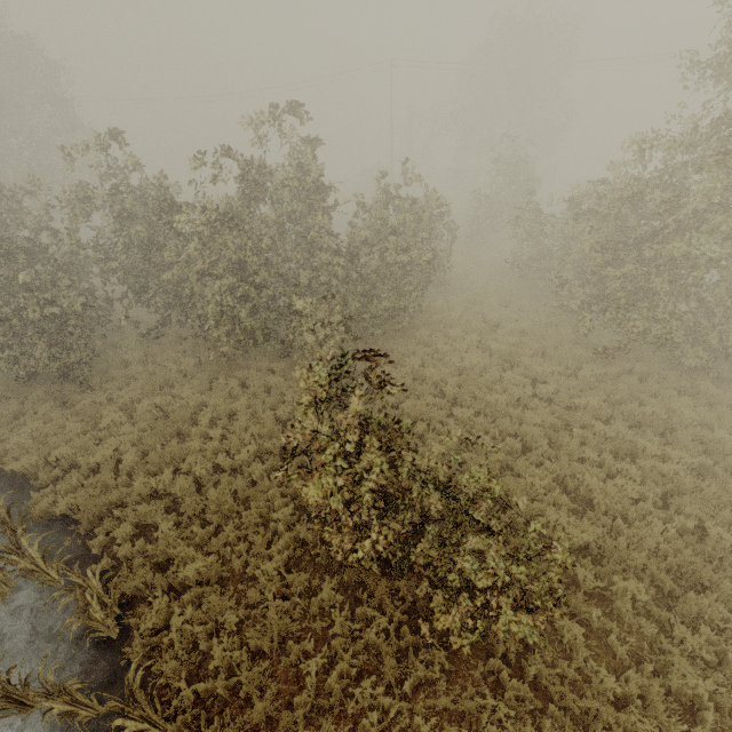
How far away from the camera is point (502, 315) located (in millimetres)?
15477

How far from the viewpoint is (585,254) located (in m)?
13.6

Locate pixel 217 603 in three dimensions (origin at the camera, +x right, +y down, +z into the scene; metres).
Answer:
(-2.57, 4.12, 6.36)

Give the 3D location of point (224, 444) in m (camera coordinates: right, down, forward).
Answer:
(-3.86, 2.14, 9.99)

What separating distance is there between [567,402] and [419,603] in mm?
7162

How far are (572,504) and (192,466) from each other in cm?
881

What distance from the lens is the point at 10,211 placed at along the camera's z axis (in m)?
13.5

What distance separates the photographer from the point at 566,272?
45.8 ft

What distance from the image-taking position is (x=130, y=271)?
13367mm

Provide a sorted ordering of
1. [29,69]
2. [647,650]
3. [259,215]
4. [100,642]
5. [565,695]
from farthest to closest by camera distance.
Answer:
[29,69], [259,215], [100,642], [647,650], [565,695]

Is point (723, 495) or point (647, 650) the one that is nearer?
point (647, 650)

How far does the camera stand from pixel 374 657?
5.44 metres

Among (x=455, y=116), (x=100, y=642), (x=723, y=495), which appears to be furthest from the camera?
(x=455, y=116)

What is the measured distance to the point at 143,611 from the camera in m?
6.26

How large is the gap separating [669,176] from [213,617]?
594 inches

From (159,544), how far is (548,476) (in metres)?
8.27

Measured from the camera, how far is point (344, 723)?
526cm

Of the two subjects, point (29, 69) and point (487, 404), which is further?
point (29, 69)

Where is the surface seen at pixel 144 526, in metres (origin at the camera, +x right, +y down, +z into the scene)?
(-4.91, 3.56, 8.12)

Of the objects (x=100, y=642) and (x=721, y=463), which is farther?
(x=721, y=463)

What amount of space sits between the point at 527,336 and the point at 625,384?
390 centimetres

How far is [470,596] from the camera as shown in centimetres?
557
